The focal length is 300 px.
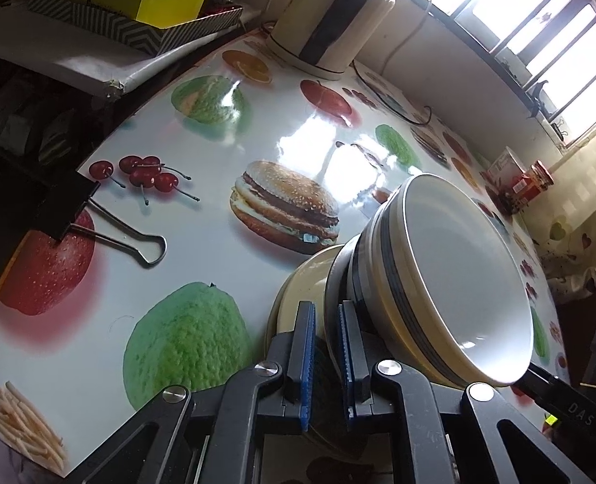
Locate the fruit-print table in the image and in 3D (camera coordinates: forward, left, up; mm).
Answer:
(209, 218), at (200, 62, 16)

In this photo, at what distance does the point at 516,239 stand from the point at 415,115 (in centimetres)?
33.7

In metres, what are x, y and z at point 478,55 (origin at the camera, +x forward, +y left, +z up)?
(0.508, -0.420, 0.444)

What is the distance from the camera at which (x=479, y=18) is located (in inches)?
19.11

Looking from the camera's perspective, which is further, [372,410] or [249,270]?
[249,270]

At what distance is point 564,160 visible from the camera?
1.796ft

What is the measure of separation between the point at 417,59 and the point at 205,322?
699 mm

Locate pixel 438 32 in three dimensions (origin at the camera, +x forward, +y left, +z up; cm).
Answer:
(49.5, -30.8, 47.8)

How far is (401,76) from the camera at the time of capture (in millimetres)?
600

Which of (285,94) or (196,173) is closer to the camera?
(196,173)

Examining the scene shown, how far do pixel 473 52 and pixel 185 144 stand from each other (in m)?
0.682

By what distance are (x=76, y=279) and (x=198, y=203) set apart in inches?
3.93

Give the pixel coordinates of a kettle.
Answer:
(330, 11)

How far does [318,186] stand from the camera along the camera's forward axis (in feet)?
0.885

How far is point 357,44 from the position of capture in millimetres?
377

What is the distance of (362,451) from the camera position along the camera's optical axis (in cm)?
12.7

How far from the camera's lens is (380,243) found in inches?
4.17

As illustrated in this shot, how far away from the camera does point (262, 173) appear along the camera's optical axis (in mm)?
245
